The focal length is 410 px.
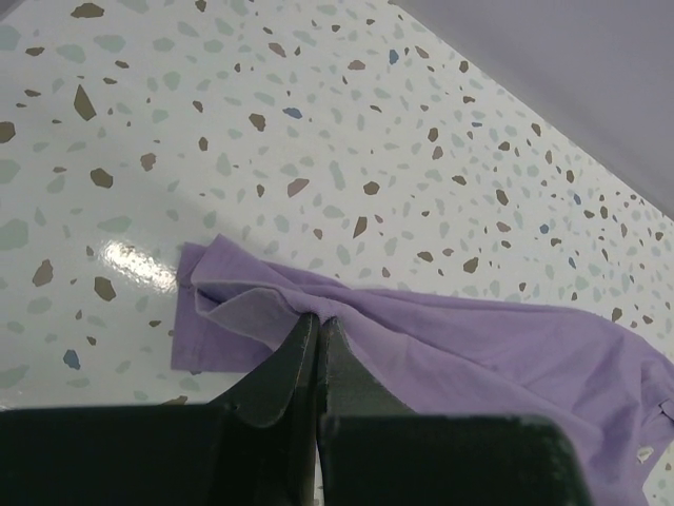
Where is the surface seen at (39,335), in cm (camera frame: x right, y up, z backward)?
(-22.2, -5.8, -29.6)

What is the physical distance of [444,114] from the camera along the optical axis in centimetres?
48.7

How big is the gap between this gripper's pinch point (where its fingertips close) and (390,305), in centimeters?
24.2

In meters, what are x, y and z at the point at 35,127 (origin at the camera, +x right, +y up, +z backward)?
(-0.247, 0.104, -0.325)

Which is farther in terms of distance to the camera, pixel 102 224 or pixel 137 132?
pixel 137 132

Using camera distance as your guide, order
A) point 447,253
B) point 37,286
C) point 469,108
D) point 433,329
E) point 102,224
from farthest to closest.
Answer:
point 469,108
point 447,253
point 433,329
point 102,224
point 37,286

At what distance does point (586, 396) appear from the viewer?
45.6cm

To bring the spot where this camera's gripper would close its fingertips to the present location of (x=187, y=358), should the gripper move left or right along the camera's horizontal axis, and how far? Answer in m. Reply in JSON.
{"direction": "left", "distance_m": 0.117}

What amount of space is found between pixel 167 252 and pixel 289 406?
0.995 ft

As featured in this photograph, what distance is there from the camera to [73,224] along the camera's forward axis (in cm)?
32.0

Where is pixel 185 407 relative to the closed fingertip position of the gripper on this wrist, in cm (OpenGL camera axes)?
(-0.5, 1.2, 11.4)

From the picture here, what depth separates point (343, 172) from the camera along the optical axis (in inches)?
16.52

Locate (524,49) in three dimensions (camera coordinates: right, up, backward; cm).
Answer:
(23.1, 26.4, -51.8)

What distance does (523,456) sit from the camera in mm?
32

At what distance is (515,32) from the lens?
0.505 meters

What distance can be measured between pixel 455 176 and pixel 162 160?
1.015 ft

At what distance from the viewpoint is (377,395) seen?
0.079 metres

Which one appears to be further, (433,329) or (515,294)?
(515,294)

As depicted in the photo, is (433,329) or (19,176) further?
(433,329)

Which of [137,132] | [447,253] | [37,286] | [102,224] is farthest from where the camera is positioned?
[447,253]

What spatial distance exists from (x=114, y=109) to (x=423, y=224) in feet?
1.025

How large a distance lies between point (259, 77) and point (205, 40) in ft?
0.198

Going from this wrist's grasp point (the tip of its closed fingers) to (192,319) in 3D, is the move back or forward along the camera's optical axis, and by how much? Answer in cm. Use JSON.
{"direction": "forward", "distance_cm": 18.7}

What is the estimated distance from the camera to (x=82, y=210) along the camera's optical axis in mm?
325

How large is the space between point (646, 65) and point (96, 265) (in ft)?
2.021

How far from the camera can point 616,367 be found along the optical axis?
0.466 meters
